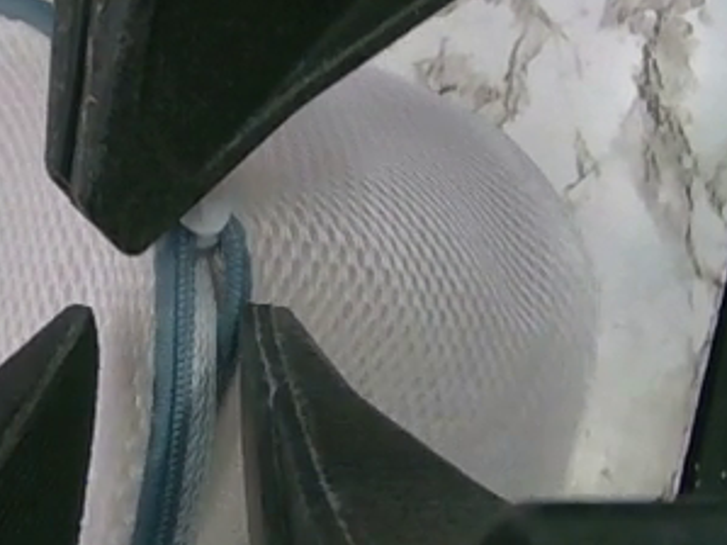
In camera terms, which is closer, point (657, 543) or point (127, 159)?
point (657, 543)

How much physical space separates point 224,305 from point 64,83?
0.043m

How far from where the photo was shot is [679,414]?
1.263 feet

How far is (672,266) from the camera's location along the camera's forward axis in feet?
1.326

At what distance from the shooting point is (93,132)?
120 millimetres

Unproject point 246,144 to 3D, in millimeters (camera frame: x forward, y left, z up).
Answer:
(131, 15, 16)

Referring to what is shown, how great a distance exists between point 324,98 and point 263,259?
0.040 m

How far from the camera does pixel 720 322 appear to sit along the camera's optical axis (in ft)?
1.312

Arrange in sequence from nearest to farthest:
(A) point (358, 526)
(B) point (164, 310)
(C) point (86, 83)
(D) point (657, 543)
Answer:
(D) point (657, 543) → (A) point (358, 526) → (C) point (86, 83) → (B) point (164, 310)

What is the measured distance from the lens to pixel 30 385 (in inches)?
4.16

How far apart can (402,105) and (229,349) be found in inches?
2.88

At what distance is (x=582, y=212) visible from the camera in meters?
0.406

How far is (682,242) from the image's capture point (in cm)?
40.8

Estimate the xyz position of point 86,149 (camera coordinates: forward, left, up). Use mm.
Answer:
(122, 33, 15)

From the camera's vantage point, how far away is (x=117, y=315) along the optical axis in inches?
6.03

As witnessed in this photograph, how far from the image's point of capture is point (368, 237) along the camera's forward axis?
17.5cm

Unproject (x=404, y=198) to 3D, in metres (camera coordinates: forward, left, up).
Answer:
(0.184, -0.007, 0.013)

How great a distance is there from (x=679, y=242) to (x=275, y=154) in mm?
271

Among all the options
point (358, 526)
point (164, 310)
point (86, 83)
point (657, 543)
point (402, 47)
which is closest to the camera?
point (657, 543)

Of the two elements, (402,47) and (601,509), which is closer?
(601,509)

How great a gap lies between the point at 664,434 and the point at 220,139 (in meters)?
0.288

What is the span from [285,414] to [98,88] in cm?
4.5
